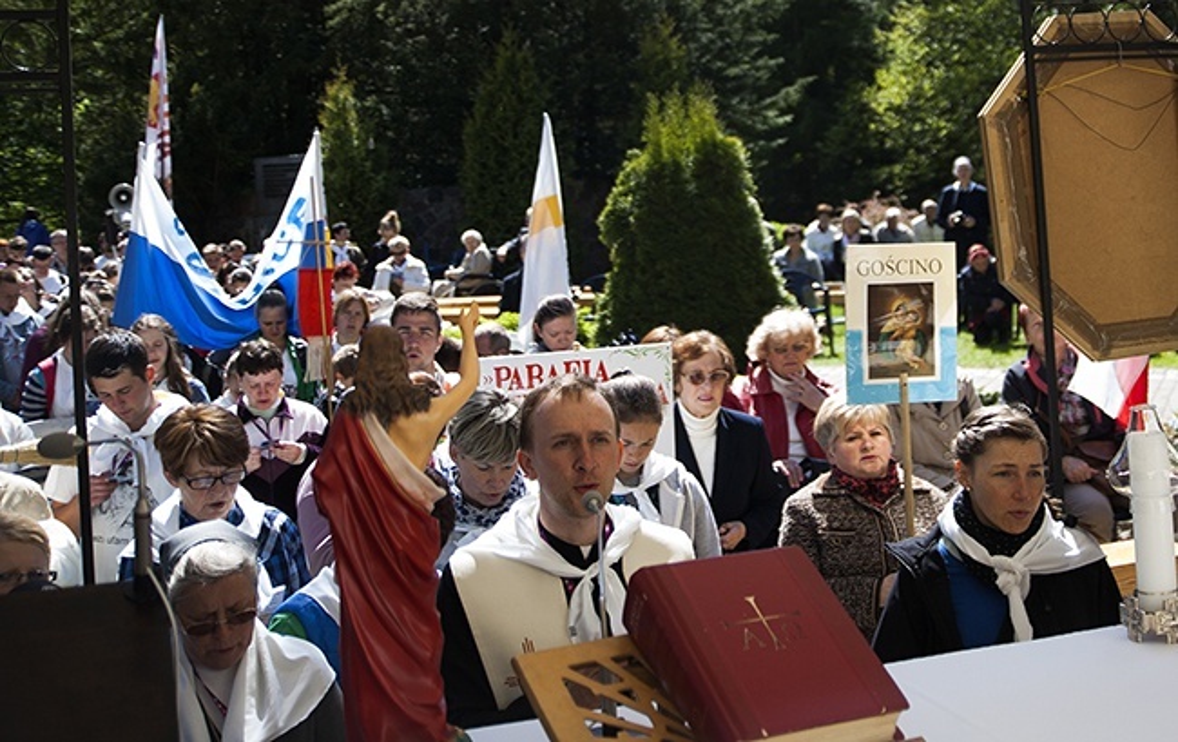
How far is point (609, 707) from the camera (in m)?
2.330
